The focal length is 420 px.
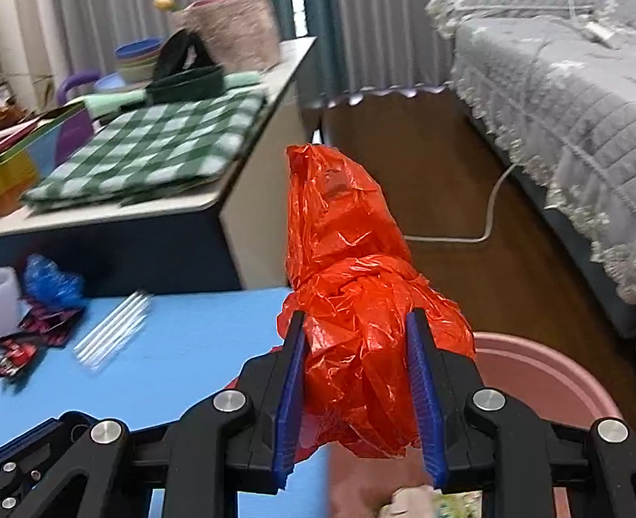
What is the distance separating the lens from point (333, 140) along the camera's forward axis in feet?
5.246

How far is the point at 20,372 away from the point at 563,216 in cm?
90.0

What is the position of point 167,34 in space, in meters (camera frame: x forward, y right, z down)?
(1.897, -0.844, -1.176)

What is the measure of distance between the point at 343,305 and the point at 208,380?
0.230m

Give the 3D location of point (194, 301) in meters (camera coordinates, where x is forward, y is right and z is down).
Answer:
(0.399, -0.122, 0.043)

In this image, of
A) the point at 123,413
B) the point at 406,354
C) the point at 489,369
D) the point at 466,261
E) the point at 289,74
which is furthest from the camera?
the point at 466,261

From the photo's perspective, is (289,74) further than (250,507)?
Yes

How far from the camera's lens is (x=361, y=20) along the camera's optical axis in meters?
1.834

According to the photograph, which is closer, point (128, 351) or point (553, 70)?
point (128, 351)

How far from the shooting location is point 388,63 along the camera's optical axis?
196.2cm

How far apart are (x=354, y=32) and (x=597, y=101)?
1.652 m

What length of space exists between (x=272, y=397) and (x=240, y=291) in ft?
1.064

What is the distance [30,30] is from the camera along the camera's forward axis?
1465 mm

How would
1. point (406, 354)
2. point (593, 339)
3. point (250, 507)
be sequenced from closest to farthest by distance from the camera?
point (406, 354) → point (250, 507) → point (593, 339)

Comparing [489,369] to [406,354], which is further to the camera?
[489,369]

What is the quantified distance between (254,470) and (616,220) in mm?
644

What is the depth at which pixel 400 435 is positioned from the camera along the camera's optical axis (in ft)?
0.374

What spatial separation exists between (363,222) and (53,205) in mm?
390

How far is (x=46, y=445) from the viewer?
0.500ft

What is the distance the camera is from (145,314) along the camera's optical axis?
391 millimetres

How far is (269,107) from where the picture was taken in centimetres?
56.7

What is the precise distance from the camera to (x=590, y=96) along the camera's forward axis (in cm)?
53.4

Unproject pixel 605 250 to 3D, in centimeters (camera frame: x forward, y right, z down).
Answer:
(54.1, 45.1, -0.5)
